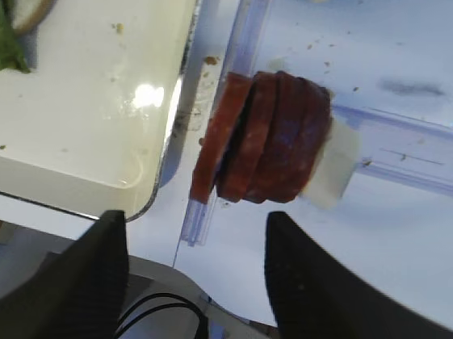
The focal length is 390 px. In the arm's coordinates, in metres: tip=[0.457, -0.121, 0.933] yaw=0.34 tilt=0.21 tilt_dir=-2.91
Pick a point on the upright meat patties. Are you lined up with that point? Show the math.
Upright meat patties: pixel (267, 140)
Spot straight below the gripper: (220, 169)
Offset right in the image ≈ 0.018 m
Offset up in the image ≈ 0.013 m
Image right, in the arm's axes = (cos(yaw), sin(yaw)) = (cos(0.34), sin(0.34)) = (0.943, 0.333)
Image up, in the arm's axes = (-sin(yaw), cos(yaw)) = (-0.333, 0.943)
Move = offset right · image right + offset up · image up = 0.018 · (0.943, 0.333) + 0.013 · (-0.333, 0.943) = (0.013, 0.018) m
Goal = tip + move = (0.457, -0.121) + (0.013, 0.018) = (0.470, -0.103) m
Length of the move = √(0.013² + 0.018²) = 0.022 m
Lined up (within 0.02 m)? 0.022 ≥ 0.02, so no
